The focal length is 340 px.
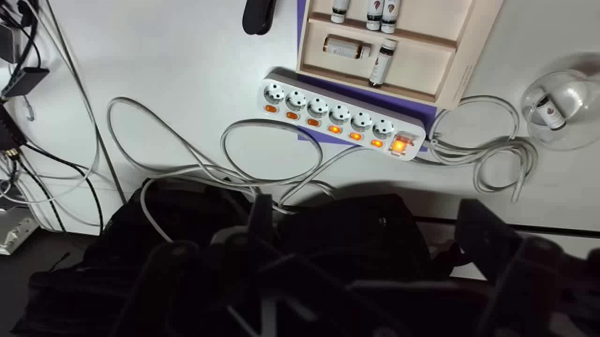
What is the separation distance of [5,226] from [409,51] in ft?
3.774

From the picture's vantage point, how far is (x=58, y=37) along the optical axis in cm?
69.7

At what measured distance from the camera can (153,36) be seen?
26.04 inches

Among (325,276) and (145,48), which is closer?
(325,276)

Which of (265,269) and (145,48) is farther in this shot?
(145,48)

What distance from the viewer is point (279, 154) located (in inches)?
29.47

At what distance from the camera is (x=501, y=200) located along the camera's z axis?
70.2 cm

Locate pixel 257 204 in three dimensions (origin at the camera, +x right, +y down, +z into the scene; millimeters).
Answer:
(-19, 14, 143)

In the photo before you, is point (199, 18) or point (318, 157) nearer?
point (199, 18)

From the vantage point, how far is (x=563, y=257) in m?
0.111

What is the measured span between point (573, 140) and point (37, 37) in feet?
3.439

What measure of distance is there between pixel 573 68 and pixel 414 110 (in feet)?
0.814

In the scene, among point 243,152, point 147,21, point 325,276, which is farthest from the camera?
point 243,152

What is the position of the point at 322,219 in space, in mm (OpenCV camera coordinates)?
(41, 100, 696)

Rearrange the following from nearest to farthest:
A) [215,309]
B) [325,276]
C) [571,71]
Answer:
1. [325,276]
2. [215,309]
3. [571,71]

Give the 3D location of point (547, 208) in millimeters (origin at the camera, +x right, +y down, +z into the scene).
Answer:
(494, 77, 693)

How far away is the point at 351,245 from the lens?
2.014 ft

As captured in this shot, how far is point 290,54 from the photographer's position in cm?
62.9

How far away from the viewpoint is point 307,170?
29.70 inches

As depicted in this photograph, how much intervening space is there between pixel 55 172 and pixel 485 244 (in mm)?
1055

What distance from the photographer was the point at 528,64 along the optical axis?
56.2 centimetres

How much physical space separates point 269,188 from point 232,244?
2.261ft

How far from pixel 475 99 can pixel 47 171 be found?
103.4 centimetres
